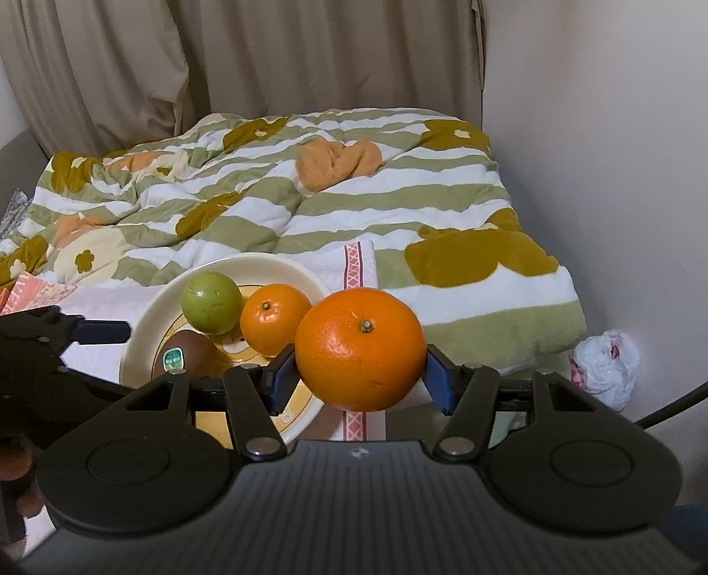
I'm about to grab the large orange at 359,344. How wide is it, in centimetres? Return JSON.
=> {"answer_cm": 5.0}
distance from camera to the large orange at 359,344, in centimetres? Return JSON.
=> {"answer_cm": 11.4}
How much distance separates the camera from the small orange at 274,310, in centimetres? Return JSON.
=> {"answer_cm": 23.3}
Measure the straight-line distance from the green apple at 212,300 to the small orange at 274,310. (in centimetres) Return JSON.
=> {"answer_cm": 6.0}
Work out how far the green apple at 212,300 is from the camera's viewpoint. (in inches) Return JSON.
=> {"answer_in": 9.8}
